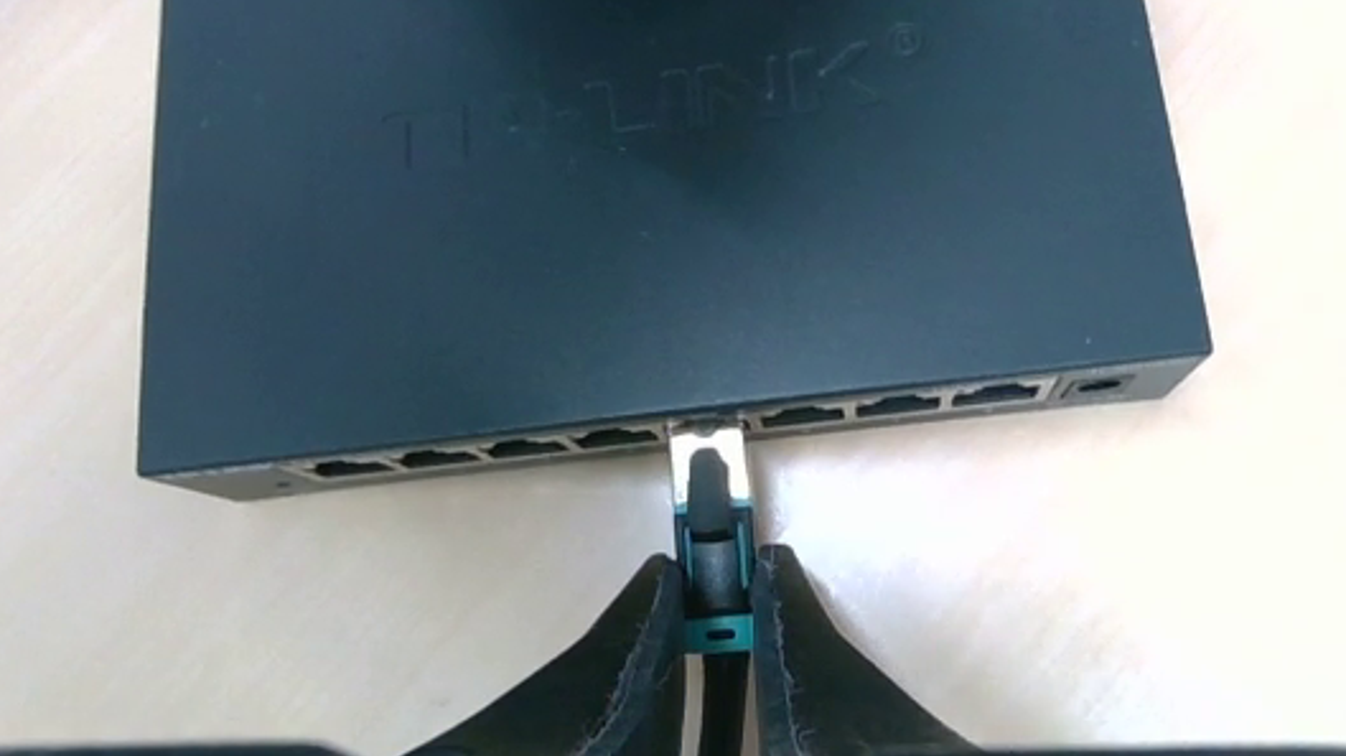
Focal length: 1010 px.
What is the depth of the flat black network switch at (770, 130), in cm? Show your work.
Physical span: about 15.4 cm
Edge pixels: (151, 200), (1158, 87)
Apparent span = sqrt((1158 - 151)^2 + (200 - 87)^2) = 1013 px
Depth = focal length * physical span / apparent span = 1010 * 15.4 / 1013 = 15.4 cm
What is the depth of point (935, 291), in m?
0.14
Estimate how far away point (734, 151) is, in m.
0.14
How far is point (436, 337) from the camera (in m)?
0.15
